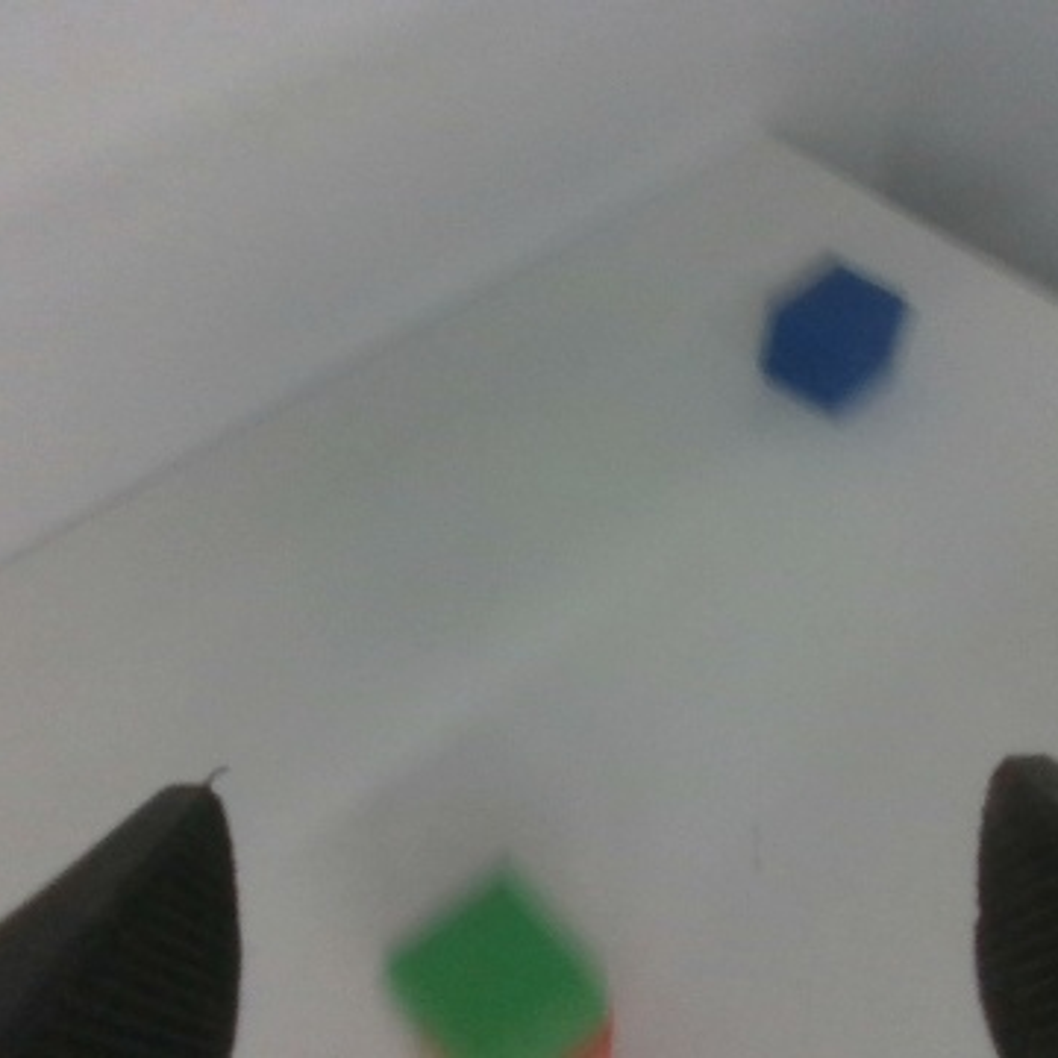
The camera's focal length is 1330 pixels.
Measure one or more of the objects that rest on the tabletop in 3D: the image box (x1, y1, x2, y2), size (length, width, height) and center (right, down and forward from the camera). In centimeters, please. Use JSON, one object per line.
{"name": "blue cube", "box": [761, 264, 908, 414], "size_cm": [5.4, 5.2, 6.1], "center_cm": [15.5, -8.7, 67.6]}

